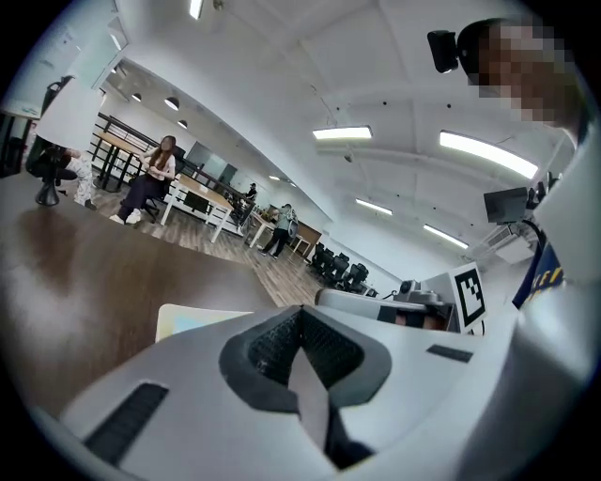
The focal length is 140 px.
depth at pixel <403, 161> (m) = 2.43
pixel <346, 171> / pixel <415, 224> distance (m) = 2.87
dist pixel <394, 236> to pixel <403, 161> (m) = 2.88
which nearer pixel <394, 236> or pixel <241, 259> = pixel <241, 259>
